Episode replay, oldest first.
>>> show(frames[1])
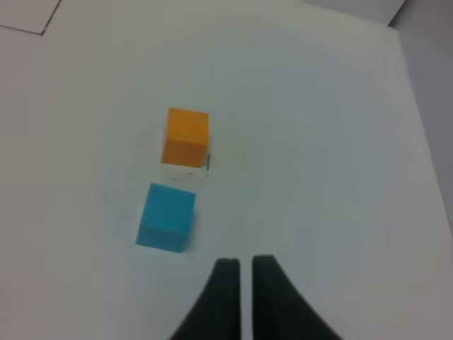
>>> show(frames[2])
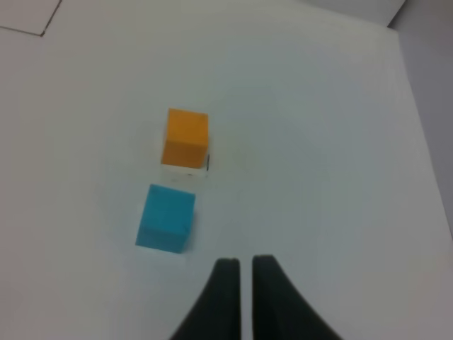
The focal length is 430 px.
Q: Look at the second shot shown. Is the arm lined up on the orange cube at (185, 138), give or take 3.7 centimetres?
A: nope
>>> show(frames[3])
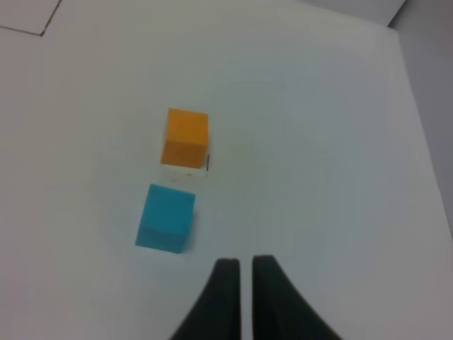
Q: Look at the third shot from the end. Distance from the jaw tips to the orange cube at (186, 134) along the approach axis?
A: 29.1 centimetres
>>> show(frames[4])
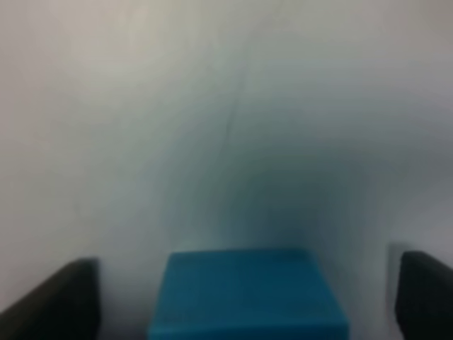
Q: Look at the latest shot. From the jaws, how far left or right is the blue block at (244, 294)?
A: right 0.1 centimetres
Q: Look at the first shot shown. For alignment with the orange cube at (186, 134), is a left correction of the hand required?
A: yep
